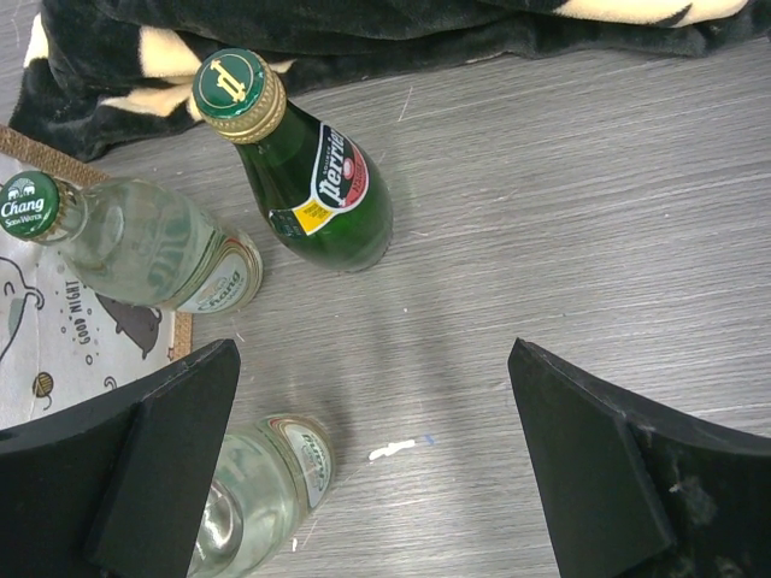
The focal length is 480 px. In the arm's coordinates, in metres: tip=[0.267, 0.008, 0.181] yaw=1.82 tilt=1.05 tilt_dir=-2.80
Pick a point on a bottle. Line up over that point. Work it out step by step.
Bottle: at (319, 192)
Spot straight below the gripper: (418, 364)
Offset right in the image ≈ -0.030 m
Offset up in the image ≈ 0.072 m
Image right, in the arm's axes = (cos(yaw), sin(yaw)) = (cos(1.82), sin(1.82)) = (-0.247, 0.969)
Image up, in the arm's axes = (-sin(yaw), cos(yaw)) = (-0.969, -0.247)
Move = offset right × image right + offset up × image up = -0.030 × (-0.247, 0.969) + 0.072 × (-0.969, -0.247) = (-0.062, -0.047) m
New position = tip + move = (0.267, 0.008) + (-0.062, -0.047) = (0.205, -0.039) m
Length of the move = √((-0.062)² + (-0.047)²) = 0.078 m
Lined up before moving (within 0.02 m)? 0.078 ≥ 0.02, so no
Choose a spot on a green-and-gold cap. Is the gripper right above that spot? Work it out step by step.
Green-and-gold cap: at (239, 95)
Spot straight below the gripper: (418, 364)
Offset right in the image ≈ -0.039 m
Offset up in the image ≈ 0.079 m
Image right, in the arm's axes = (cos(yaw), sin(yaw)) = (cos(1.82), sin(1.82)) = (-0.247, 0.969)
Image up, in the arm's axes = (-sin(yaw), cos(yaw)) = (-0.969, -0.247)
Move = offset right × image right + offset up × image up = -0.039 × (-0.247, 0.969) + 0.079 × (-0.969, -0.247) = (-0.067, -0.057) m
New position = tip + move = (0.267, 0.008) + (-0.067, -0.057) = (0.200, -0.049) m
Length of the move = √((-0.067)² + (-0.057)²) = 0.088 m
Lined up (within 0.02 m)? 0.088 ≥ 0.02, so no
